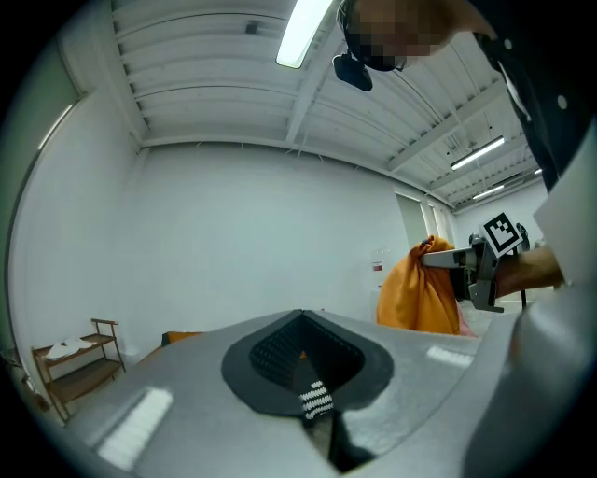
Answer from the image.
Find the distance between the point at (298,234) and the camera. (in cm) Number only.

146

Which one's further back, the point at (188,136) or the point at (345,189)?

point at (345,189)

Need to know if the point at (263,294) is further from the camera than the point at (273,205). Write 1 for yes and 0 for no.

0

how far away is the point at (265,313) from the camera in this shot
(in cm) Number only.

118

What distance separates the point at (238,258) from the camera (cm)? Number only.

122

